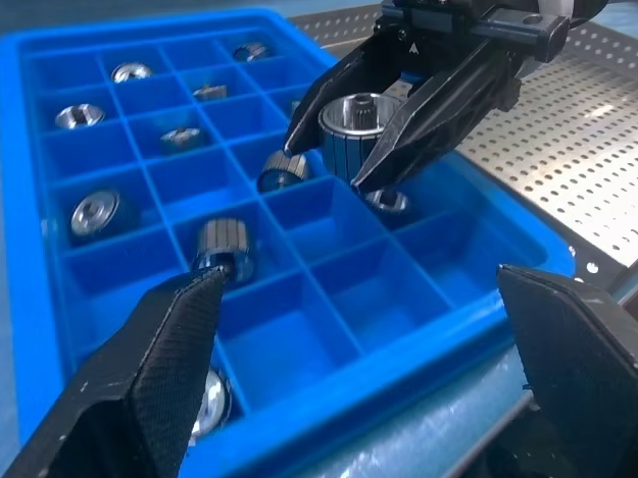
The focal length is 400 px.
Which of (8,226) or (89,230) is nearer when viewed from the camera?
(8,226)

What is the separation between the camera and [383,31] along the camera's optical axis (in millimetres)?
193

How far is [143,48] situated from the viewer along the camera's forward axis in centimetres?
33.8

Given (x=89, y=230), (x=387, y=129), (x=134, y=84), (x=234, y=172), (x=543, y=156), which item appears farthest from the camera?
(x=543, y=156)

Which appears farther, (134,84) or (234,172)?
(134,84)

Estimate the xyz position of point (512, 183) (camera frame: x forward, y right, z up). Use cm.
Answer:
(33.5, 16.4, 4.7)

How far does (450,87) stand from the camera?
6.00 inches

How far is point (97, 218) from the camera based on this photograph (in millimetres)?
220

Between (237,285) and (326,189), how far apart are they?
8.3 centimetres

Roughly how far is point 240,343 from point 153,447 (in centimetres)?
14.1

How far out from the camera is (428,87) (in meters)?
0.153

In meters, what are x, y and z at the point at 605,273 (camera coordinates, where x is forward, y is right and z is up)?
(0.244, 0.178, -0.022)

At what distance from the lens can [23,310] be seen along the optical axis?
14.5cm

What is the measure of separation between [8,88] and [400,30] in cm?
25.1

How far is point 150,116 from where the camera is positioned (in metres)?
0.277

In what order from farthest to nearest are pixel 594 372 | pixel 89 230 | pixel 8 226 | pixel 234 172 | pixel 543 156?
pixel 543 156
pixel 234 172
pixel 89 230
pixel 8 226
pixel 594 372

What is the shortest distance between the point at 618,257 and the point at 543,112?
0.722 feet

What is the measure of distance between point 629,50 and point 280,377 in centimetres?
62.0

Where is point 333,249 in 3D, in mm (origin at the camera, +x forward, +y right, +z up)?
(249, 9, -6)

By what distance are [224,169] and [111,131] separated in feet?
0.264

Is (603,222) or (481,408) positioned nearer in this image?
(481,408)

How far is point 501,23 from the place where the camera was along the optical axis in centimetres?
15.5

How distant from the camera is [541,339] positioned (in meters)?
0.083
